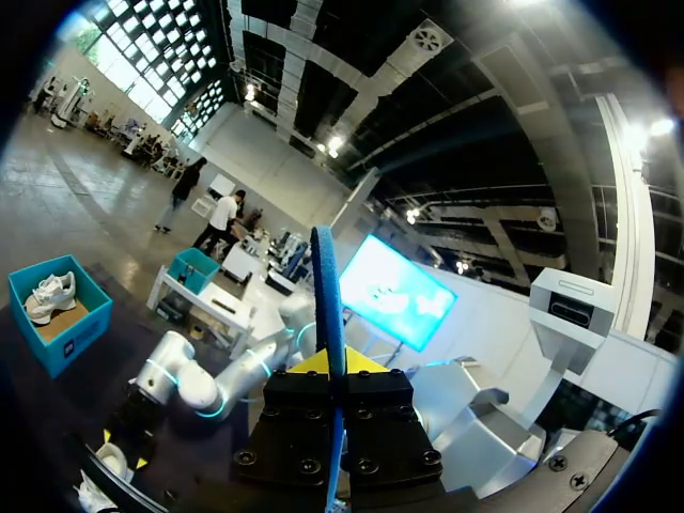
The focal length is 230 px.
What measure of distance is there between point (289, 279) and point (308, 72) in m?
5.042

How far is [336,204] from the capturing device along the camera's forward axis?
773.2cm

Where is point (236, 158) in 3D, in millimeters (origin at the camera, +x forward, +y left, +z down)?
(6885, 3695, -3691)

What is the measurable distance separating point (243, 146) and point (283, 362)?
8.449 meters

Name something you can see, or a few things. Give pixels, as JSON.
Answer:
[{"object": "insole", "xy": [326, 310]}]

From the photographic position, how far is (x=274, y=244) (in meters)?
6.197

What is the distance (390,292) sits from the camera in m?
1.933

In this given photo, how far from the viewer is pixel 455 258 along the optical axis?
23.742 ft

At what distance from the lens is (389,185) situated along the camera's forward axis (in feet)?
22.317

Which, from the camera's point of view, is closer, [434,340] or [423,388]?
[423,388]

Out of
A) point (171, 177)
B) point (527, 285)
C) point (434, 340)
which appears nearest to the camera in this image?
point (434, 340)

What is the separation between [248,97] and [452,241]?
8.524m

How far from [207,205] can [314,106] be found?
14.432ft

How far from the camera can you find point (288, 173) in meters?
7.373

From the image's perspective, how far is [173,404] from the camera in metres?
0.467

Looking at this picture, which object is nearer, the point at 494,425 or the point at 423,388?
the point at 494,425

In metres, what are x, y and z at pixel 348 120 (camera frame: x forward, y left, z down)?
(4.819, -0.218, -3.511)

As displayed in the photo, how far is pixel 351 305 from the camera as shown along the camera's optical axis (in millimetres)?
1947
